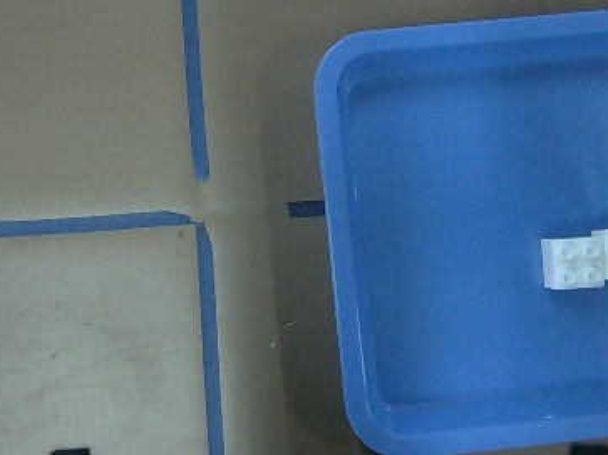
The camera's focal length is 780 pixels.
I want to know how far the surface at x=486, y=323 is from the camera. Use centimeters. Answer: 51.9
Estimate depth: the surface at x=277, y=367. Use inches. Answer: 20.1
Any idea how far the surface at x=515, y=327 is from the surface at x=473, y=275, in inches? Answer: 1.7
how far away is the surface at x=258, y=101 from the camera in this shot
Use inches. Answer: 19.9
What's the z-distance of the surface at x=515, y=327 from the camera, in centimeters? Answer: 52.0
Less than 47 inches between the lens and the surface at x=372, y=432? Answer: Yes
